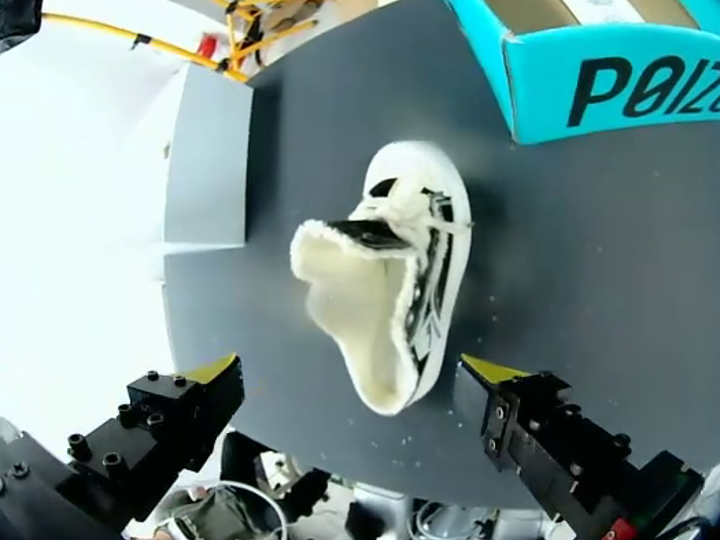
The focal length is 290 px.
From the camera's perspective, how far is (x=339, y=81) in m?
0.328

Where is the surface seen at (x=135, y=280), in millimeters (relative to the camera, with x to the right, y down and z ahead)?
(-1185, 66, 1195)

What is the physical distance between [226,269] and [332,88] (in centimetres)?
33.9

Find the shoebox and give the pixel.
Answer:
[597, 30]

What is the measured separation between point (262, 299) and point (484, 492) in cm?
40.8

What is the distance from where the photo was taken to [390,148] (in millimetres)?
243

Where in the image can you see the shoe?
(391, 278)

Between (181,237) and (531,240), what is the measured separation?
0.409 meters

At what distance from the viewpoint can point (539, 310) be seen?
0.740 ft

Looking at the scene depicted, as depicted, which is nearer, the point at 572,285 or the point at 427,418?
the point at 572,285

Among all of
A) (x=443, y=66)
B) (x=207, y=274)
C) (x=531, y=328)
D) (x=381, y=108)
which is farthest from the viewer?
(x=207, y=274)

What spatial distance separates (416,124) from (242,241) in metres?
0.310

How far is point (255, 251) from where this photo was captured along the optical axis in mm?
420

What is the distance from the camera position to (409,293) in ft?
0.625

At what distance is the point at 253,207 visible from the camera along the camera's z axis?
0.422m

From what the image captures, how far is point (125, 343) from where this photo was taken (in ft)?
3.628

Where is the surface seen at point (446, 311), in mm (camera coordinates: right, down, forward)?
(79, 38, 255)

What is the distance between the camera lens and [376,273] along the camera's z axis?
25.6cm

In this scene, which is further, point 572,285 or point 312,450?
point 312,450
